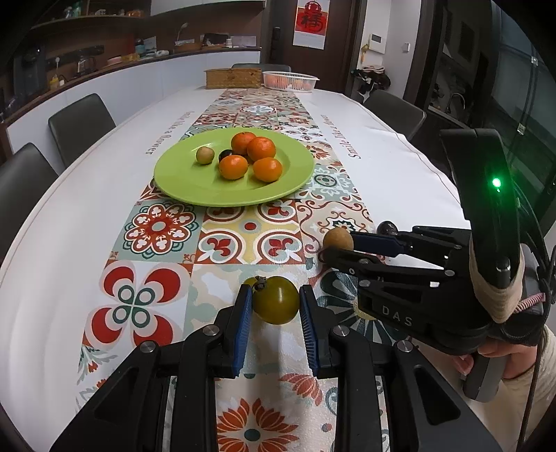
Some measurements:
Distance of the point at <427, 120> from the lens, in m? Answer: 1.411
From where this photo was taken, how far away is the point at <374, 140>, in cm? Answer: 44.2
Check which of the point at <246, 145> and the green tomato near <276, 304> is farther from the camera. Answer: point at <246, 145>
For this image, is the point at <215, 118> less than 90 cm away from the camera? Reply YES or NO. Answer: YES.
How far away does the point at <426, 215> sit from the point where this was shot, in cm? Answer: 26.4
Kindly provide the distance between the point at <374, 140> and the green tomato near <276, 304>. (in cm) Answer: 48.9
